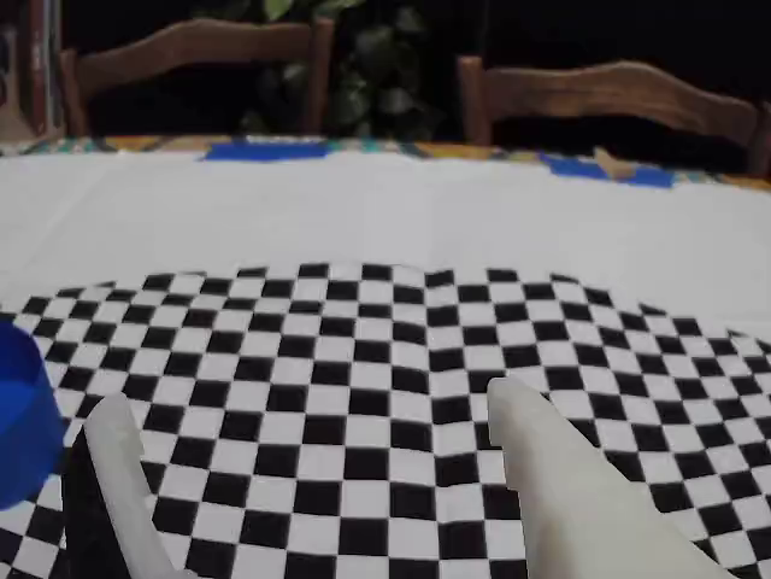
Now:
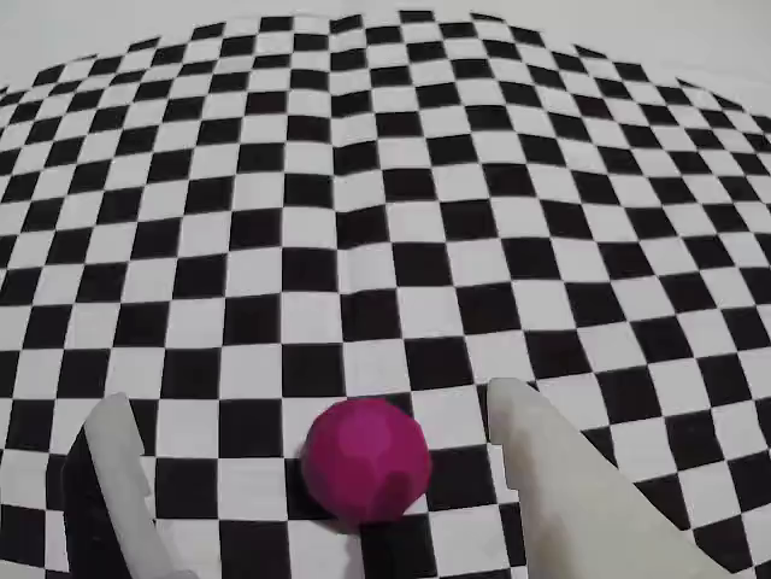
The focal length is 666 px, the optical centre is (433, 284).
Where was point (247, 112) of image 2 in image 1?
[355, 358]
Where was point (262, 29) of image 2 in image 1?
[364, 276]
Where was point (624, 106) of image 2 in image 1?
[678, 361]
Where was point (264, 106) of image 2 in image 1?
[369, 354]
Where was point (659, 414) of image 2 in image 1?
out of view
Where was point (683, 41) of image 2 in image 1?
[734, 289]
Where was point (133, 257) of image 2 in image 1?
[255, 472]
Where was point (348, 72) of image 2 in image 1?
[443, 328]
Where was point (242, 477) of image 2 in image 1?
out of view
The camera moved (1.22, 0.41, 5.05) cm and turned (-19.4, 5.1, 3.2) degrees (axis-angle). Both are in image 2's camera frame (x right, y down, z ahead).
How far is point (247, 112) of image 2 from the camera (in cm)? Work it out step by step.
In image 1: (355, 358)
Lens distortion: too large to triangulate
Depth: about 27.9 cm
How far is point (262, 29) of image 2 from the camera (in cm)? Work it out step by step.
In image 1: (364, 276)
Lens distortion: too large to triangulate
Depth: about 33.0 cm
